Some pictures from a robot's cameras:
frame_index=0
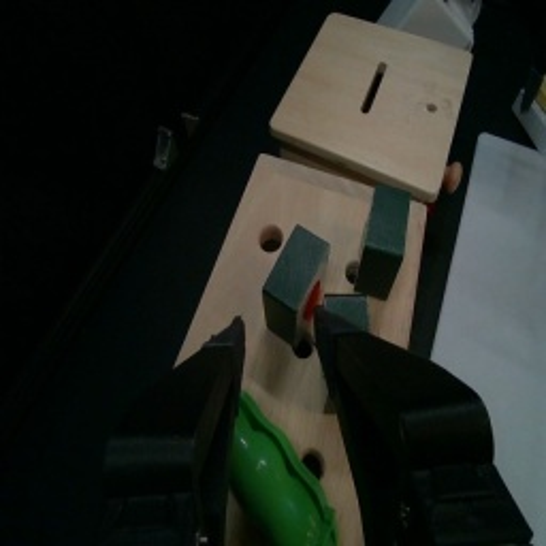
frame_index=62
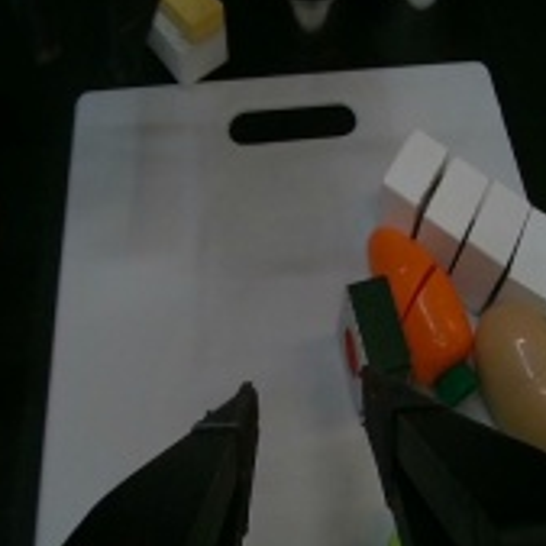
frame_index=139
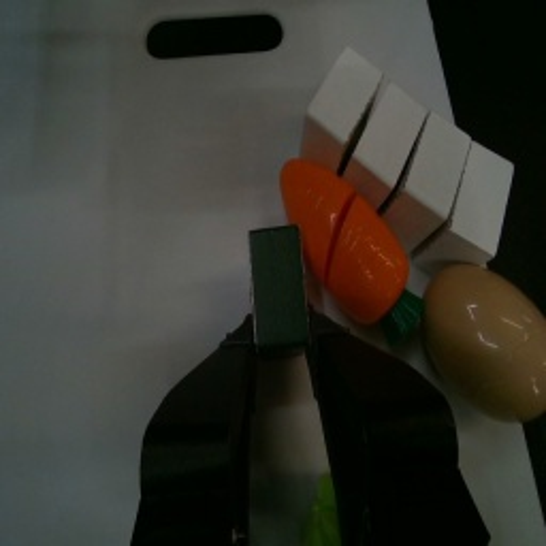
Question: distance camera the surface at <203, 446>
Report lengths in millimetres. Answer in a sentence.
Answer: The surface at <203, 446> sits 70 mm from the camera.

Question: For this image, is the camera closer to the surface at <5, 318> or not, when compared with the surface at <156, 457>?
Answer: No.

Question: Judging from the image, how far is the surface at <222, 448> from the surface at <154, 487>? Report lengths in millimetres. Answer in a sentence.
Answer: distance from the surface at <222, 448> to the surface at <154, 487> is roughly 15 mm

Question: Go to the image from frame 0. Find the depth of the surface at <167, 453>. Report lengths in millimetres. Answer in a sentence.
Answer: Seen from the camera, the surface at <167, 453> lies at a depth of 70 mm.

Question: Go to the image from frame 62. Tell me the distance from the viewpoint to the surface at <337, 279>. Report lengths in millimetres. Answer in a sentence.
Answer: The camera depth at the surface at <337, 279> is 269 mm.

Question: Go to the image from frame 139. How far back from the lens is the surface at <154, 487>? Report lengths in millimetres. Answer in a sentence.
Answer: The distance between the camera and the surface at <154, 487> comes out to 69 mm.

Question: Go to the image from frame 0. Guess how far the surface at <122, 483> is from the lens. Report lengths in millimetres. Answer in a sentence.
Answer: Along the camera's viewing axis, the surface at <122, 483> is 69 mm out.

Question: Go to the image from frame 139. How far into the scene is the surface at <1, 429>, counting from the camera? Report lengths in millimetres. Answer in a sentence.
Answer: In camera coordinates, the surface at <1, 429> has a depth of 142 mm.

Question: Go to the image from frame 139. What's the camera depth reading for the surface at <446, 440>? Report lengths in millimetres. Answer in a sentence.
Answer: The surface at <446, 440> appears at a camera distance of 71 mm.

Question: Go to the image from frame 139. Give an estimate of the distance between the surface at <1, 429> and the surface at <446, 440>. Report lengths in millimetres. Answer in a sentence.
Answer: The straight-line distance between the surface at <1, 429> and the surface at <446, 440> is 171 mm.

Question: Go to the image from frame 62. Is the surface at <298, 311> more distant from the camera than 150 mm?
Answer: Yes.

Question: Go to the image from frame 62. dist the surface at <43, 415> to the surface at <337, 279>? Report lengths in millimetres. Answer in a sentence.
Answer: A string stretched from the surface at <43, 415> to the surface at <337, 279> would measure 154 mm.

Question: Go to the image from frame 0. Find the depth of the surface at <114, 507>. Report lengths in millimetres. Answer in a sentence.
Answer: From where the picture was taken, the surface at <114, 507> is about 69 mm away.

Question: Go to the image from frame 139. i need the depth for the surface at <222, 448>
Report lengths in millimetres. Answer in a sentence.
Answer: The camera is separated from the surface at <222, 448> by 70 mm.

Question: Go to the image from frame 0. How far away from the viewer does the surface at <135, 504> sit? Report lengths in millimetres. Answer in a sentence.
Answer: The range from the camera to the surface at <135, 504> is 69 mm.

